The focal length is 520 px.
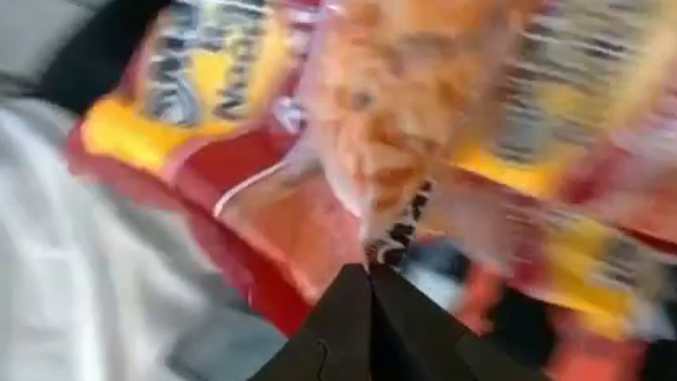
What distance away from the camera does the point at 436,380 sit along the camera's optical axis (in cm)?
6.2

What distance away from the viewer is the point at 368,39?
12.8 cm

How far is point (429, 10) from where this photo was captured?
127mm

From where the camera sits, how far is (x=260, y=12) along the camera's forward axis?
0.496 feet

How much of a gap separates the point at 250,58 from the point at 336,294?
0.286 feet

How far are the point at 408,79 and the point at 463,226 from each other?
0.282 ft

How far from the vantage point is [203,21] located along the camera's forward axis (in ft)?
0.502

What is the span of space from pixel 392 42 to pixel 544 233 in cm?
11.1

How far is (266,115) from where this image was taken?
0.147m

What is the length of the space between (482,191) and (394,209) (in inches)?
3.23

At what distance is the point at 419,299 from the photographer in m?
0.086

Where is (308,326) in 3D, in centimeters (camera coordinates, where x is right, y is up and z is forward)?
(-0.4, -2.0, 7.5)

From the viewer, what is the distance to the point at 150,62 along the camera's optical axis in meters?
0.155

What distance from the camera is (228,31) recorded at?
15.3 cm

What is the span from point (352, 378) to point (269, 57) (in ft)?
0.357

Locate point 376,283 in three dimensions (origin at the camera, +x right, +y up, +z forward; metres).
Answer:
(0.007, -0.017, 0.094)

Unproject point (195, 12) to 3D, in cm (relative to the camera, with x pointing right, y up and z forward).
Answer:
(-4.2, 5.3, 15.3)
